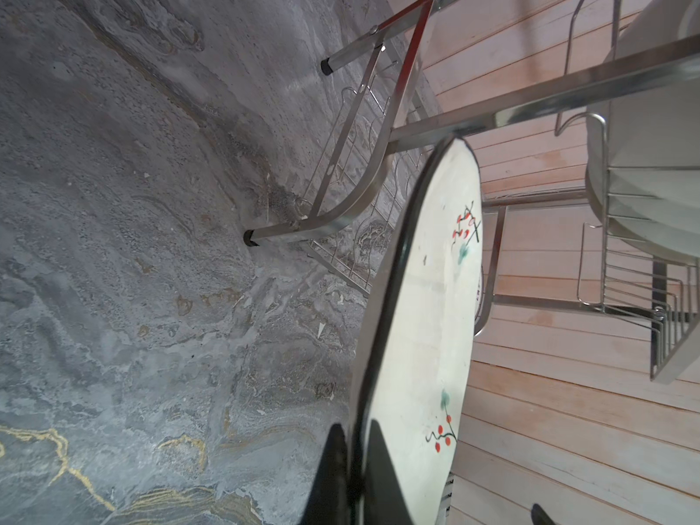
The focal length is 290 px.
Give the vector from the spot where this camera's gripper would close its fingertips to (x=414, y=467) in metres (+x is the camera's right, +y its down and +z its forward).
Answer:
(0.034, 0.050, 0.062)

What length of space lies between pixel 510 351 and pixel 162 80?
869 millimetres

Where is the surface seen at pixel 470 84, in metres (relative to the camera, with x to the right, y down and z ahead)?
(0.245, -0.335, 0.599)

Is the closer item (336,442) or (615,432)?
(336,442)

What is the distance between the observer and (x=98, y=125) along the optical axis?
0.21 m

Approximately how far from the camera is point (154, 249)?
0.24m

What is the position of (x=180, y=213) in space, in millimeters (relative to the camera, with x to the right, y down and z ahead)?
(-143, -39, 254)

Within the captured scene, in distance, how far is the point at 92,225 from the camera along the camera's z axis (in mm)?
212

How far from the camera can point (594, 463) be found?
61.5 centimetres

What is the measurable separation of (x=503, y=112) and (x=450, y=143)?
7.7cm

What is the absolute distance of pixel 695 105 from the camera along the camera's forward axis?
0.14 m

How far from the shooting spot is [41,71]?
193 millimetres

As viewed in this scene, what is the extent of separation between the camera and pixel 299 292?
0.35 metres

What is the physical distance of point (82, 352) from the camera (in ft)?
0.68

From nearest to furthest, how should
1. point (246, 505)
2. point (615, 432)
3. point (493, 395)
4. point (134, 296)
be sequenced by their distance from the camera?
point (134, 296) < point (246, 505) < point (615, 432) < point (493, 395)

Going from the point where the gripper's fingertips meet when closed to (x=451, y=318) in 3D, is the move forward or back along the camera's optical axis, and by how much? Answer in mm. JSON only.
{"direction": "forward", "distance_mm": 111}

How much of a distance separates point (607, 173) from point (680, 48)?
0.222ft

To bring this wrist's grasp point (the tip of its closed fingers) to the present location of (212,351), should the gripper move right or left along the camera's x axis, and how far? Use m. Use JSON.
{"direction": "left", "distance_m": 0.127}

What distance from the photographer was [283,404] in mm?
334

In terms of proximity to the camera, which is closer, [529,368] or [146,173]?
[146,173]

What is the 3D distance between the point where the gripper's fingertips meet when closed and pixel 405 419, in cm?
5.8

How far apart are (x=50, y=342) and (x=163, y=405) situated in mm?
89

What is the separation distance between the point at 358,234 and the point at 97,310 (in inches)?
11.78

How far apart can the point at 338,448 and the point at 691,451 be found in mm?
858

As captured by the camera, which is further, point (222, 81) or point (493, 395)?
point (493, 395)

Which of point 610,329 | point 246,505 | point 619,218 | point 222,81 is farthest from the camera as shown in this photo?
point 610,329

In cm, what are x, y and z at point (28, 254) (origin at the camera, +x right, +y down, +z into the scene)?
(-20.2, -0.5, 18.9)
